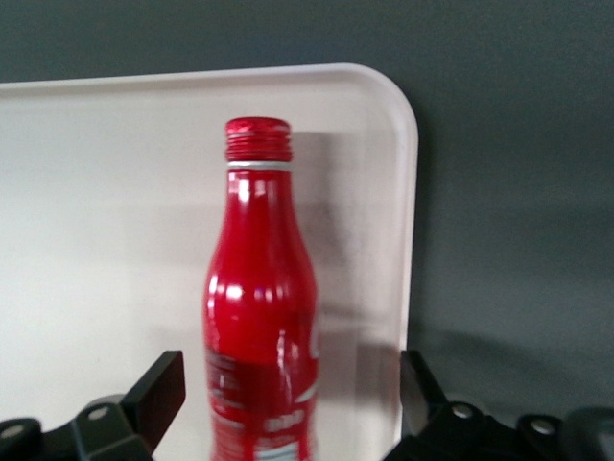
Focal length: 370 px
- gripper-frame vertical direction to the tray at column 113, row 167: up
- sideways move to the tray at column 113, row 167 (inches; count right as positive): -4.2
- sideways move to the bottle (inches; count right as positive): -0.5
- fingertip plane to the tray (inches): 2.8
